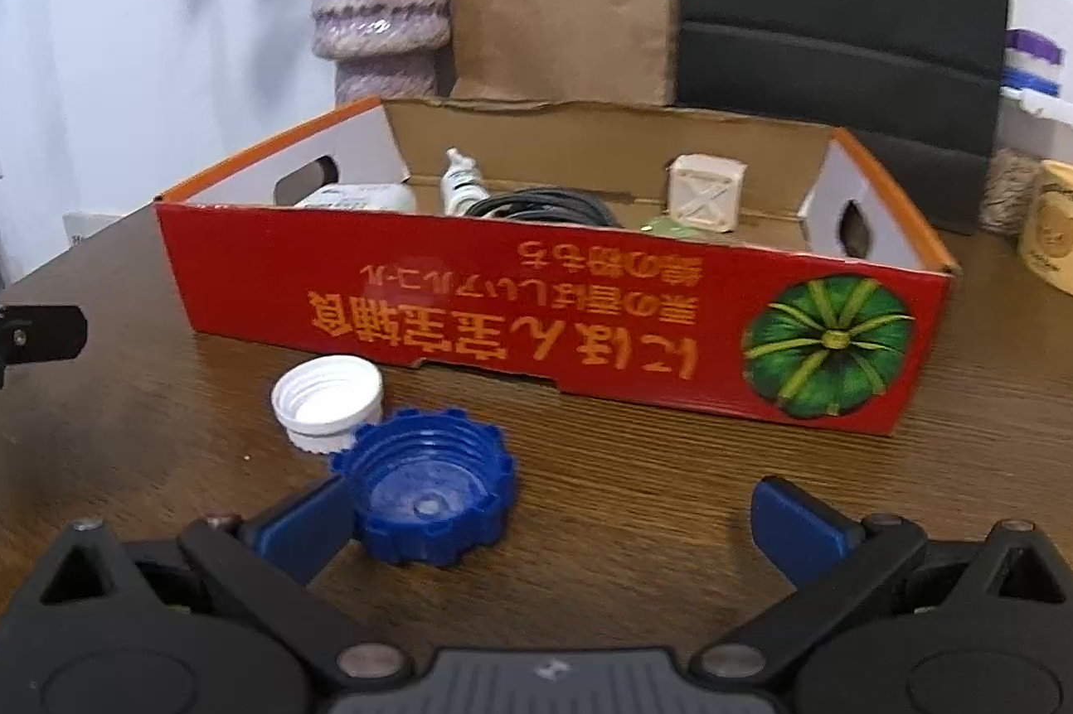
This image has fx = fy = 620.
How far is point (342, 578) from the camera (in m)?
0.154
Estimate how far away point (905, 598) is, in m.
0.075
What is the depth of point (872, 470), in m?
0.194
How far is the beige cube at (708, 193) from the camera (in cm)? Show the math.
Actual size ≈ 4.5 cm
Edge pixels: (667, 188), (740, 198)
Size in pixels = √((740 − 667)² + (198 − 188)²) = 74 px
Depth = focal length × actual size ÷ size in pixels = 620 × 4.5 ÷ 74 = 37.7 cm
